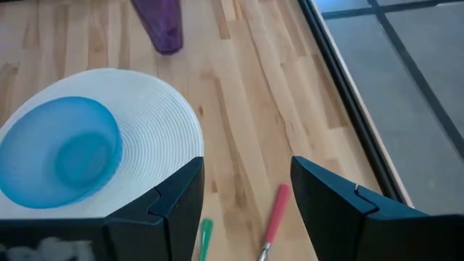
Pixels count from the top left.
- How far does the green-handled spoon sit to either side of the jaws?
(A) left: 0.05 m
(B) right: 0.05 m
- A
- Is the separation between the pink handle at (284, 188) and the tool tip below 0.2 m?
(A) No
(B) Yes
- A
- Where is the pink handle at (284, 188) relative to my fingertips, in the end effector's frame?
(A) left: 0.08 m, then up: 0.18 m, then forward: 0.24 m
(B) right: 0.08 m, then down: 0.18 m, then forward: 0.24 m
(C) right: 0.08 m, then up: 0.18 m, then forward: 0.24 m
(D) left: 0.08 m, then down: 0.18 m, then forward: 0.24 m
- B
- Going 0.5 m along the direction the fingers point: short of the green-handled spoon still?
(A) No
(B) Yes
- A
